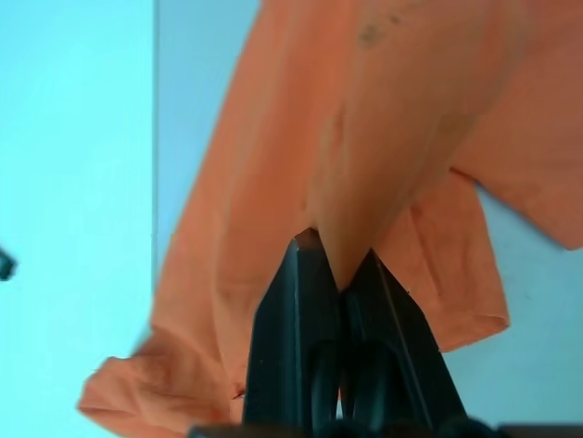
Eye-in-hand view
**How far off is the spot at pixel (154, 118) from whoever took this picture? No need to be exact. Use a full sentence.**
From the viewpoint of this photo, the spot at pixel (154, 118) is 238 millimeters away.

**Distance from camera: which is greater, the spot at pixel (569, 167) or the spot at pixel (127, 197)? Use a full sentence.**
From the camera's viewpoint, the farther of the spot at pixel (569, 167) and the spot at pixel (127, 197) is the spot at pixel (127, 197).

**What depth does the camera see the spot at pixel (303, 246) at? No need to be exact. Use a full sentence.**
From the lens, the spot at pixel (303, 246) is about 75 millimeters away.

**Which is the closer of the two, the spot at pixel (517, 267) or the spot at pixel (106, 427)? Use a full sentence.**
Weighing the spot at pixel (517, 267) against the spot at pixel (106, 427) for camera distance, the nearer is the spot at pixel (517, 267).

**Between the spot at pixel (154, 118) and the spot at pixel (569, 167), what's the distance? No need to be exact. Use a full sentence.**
The real-world distance between the spot at pixel (154, 118) and the spot at pixel (569, 167) is approximately 228 millimeters.

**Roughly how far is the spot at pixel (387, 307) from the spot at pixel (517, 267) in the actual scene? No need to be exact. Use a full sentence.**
The distance separating the spot at pixel (387, 307) and the spot at pixel (517, 267) is roughly 124 millimeters.

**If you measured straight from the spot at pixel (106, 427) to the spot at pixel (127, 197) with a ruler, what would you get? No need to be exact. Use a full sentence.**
The 3D distance between the spot at pixel (106, 427) and the spot at pixel (127, 197) comes to 135 millimeters.

